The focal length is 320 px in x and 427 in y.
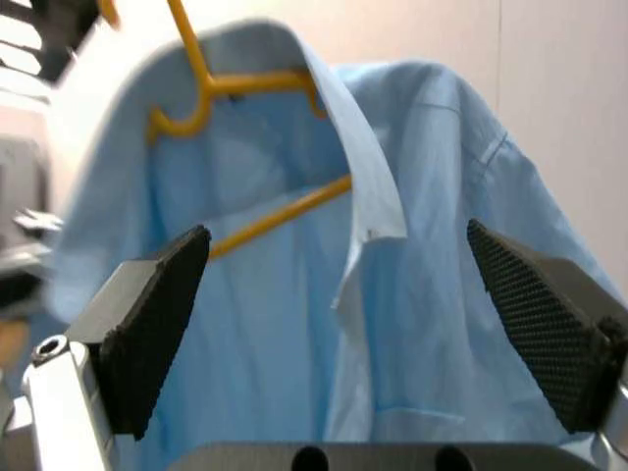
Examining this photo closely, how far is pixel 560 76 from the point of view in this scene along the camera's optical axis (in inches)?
21.51

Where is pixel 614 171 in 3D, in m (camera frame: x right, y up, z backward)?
(0.476, 0.079, -0.494)

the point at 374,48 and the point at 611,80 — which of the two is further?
the point at 374,48

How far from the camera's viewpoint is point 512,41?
1.967 ft

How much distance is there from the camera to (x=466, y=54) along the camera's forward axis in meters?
0.657

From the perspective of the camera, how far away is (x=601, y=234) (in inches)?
19.67

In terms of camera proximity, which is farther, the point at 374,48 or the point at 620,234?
the point at 374,48

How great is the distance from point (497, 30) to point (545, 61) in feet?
0.338

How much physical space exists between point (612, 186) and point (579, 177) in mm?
43

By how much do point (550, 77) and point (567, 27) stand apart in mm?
62

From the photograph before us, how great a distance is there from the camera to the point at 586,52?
0.525 metres

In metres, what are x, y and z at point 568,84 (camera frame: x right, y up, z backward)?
(0.441, 0.197, -0.538)

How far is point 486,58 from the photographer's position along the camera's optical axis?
63.1 cm

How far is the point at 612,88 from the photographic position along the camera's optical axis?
50.1 centimetres

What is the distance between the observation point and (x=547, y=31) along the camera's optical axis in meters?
0.562

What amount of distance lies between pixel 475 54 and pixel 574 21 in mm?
157
